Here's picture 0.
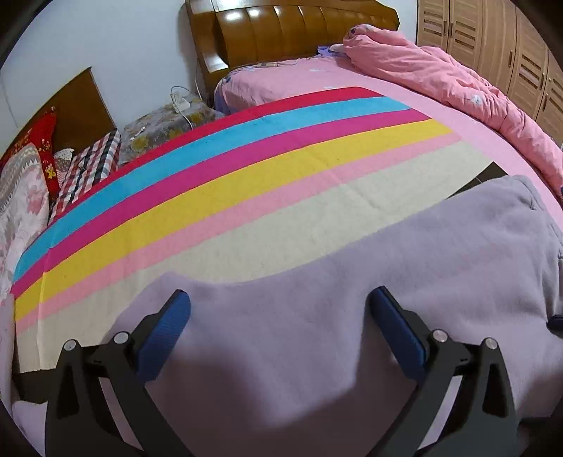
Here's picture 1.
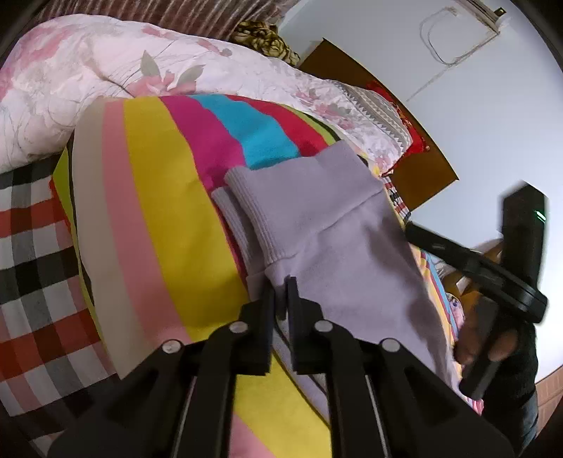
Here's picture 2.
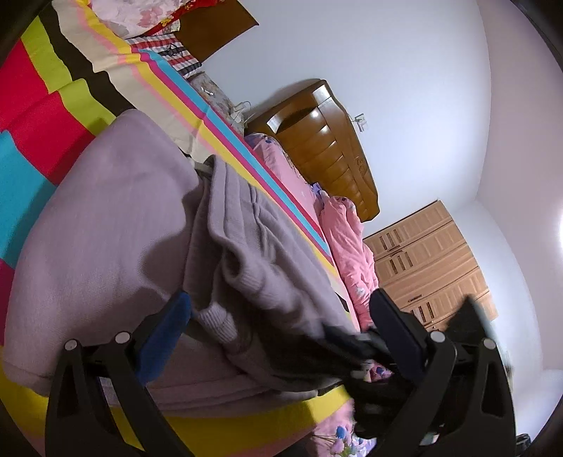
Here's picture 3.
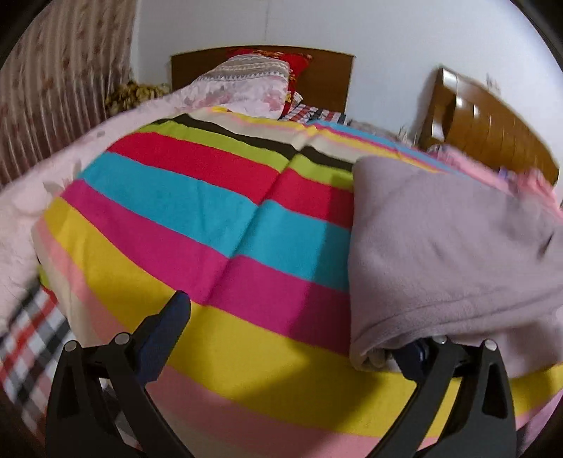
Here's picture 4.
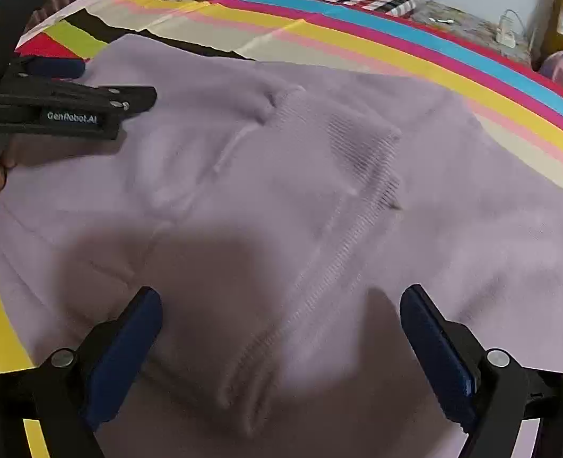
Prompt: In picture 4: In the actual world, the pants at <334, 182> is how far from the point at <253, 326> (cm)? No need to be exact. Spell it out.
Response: seven centimetres

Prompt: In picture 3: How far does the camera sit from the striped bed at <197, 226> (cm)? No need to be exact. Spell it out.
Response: seventeen centimetres

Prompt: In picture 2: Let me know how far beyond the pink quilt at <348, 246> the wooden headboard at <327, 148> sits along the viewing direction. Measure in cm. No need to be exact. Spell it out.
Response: thirty-one centimetres

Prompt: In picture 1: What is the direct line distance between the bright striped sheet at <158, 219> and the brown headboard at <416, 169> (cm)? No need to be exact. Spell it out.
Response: one hundred sixty-two centimetres

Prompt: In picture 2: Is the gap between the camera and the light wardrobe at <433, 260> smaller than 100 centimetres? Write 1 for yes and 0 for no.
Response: 0

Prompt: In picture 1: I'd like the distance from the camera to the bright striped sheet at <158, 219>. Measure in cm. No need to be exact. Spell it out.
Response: eleven centimetres

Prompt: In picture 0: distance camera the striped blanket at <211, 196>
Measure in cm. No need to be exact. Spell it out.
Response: nineteen centimetres

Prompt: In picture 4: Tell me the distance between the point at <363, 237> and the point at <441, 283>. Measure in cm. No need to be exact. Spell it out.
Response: four centimetres

